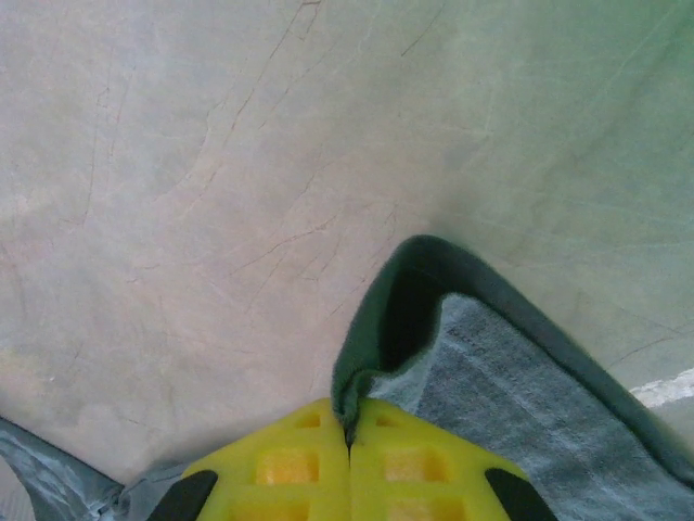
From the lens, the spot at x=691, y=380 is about 117 millimeters away.
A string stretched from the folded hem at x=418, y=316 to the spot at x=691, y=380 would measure 77 millimeters.
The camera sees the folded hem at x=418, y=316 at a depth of 144 millimeters.
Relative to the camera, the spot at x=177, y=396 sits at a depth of 243 millimeters.
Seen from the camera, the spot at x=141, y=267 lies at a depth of 207 millimeters.
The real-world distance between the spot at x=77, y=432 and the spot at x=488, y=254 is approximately 354 millimeters.
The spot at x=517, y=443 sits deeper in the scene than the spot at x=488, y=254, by 20 millimeters.
